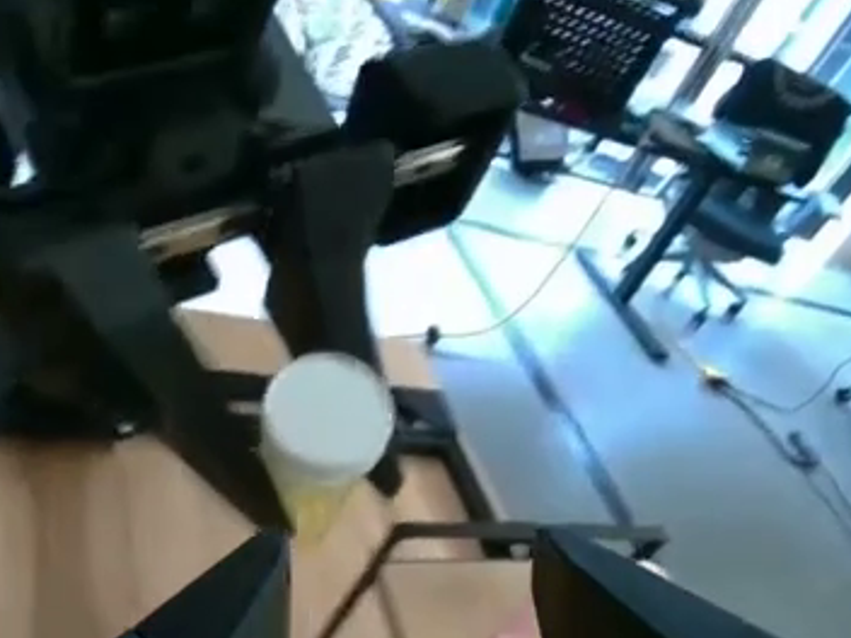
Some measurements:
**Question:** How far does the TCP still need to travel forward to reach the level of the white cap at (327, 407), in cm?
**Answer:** The white cap at (327, 407): 6.0 centimetres.

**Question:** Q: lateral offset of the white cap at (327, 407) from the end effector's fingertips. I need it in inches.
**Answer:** Estimate: 0.6 inches to the left.

